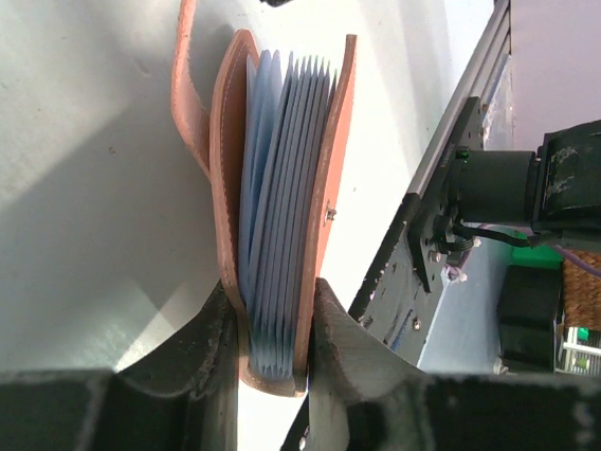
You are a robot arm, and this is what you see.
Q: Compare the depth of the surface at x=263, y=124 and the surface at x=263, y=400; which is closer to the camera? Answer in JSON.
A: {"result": "surface at x=263, y=124"}
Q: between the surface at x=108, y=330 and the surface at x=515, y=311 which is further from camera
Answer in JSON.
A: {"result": "surface at x=515, y=311"}
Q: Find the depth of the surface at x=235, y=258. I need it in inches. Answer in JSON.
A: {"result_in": 4.4}
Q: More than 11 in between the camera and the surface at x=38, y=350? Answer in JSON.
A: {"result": false}
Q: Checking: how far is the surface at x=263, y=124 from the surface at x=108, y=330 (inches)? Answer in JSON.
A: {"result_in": 3.0}
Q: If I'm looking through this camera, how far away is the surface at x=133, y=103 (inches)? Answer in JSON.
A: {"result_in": 5.1}
